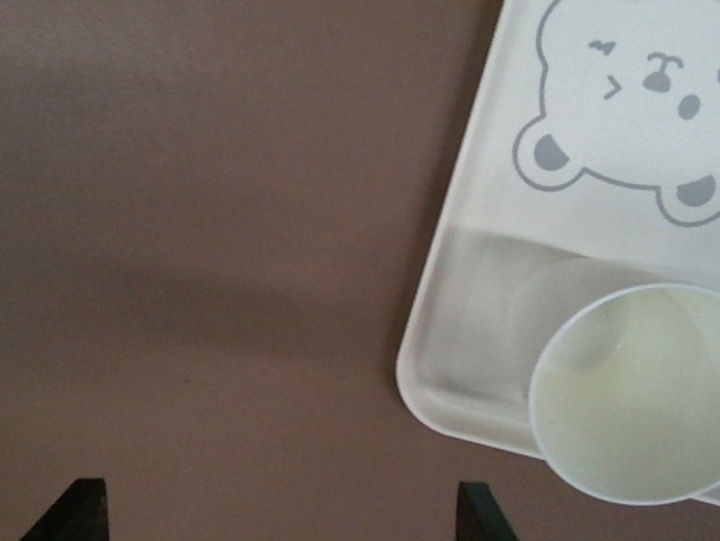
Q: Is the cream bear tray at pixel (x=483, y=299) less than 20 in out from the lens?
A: Yes.
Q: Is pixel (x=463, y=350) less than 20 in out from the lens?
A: Yes.
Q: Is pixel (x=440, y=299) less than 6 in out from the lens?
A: No.
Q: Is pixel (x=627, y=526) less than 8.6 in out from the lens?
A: No.
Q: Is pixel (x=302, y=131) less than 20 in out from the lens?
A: Yes.
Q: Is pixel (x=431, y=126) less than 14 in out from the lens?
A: Yes.
